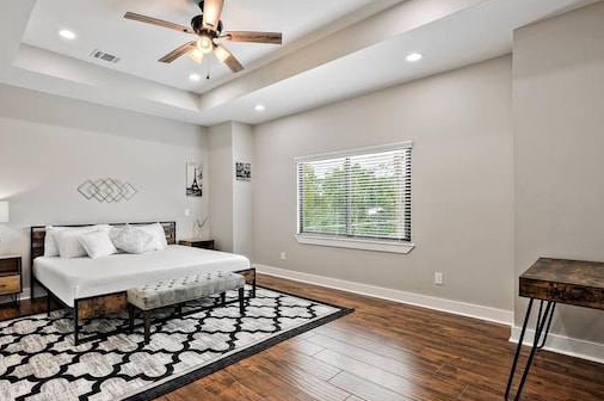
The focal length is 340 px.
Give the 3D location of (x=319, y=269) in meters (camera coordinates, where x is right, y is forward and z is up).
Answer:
(0.26, 5.31, -1.07)

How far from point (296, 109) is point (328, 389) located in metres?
4.22

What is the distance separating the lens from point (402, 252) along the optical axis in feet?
14.3

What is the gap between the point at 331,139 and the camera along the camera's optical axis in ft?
17.1

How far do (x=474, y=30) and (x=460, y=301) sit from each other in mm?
2767

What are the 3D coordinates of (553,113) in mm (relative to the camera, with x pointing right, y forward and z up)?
(2069, 2935, 711)

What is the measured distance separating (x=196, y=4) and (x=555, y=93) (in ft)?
10.5

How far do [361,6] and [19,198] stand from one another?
4.72m

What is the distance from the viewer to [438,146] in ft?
13.5

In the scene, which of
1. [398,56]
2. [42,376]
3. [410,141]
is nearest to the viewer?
[42,376]

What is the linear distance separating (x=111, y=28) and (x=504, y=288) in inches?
191

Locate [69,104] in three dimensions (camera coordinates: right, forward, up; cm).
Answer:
(-332, 480, 137)

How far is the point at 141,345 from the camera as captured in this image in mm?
2887

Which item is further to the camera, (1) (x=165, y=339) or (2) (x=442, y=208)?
(2) (x=442, y=208)

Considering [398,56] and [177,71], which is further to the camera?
[177,71]

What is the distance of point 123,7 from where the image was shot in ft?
10.3

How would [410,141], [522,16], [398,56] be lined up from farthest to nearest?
[410,141] > [398,56] > [522,16]

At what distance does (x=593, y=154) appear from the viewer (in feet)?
9.06

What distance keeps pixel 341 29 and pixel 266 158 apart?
294 cm

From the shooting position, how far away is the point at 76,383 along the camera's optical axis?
2267 millimetres

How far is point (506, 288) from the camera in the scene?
142 inches

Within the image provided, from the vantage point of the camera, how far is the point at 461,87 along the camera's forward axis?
3.95m

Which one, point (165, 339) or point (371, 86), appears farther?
point (371, 86)
